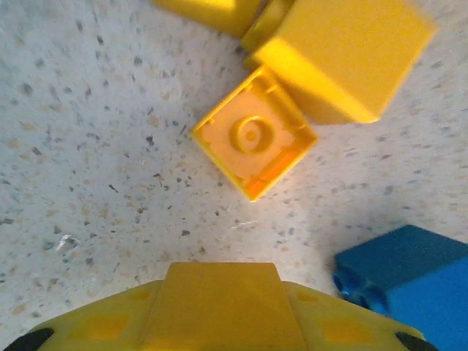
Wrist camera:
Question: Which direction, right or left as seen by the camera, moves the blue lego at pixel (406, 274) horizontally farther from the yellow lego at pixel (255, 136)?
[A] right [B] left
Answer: A

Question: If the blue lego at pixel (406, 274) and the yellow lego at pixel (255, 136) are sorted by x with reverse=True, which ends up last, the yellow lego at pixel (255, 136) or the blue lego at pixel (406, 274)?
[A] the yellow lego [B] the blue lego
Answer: A

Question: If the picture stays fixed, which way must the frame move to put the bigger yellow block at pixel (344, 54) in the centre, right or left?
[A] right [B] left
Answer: A

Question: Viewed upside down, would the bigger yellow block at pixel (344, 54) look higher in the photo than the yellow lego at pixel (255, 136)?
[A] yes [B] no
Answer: B

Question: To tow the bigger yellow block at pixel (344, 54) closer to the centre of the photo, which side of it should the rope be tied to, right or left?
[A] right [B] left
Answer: B

